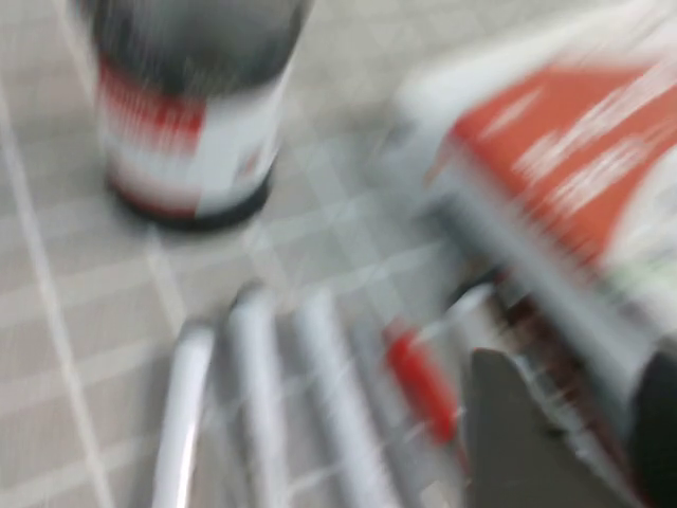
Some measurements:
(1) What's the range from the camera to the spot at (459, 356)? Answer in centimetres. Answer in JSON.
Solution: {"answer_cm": 31.9}
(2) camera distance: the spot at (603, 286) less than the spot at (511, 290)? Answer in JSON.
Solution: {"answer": true}
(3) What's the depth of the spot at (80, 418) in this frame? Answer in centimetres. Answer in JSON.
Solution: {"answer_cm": 27.4}
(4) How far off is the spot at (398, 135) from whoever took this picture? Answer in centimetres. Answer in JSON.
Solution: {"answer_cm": 35.0}
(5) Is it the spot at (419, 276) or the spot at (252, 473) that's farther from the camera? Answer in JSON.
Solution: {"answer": "spot at (419, 276)"}
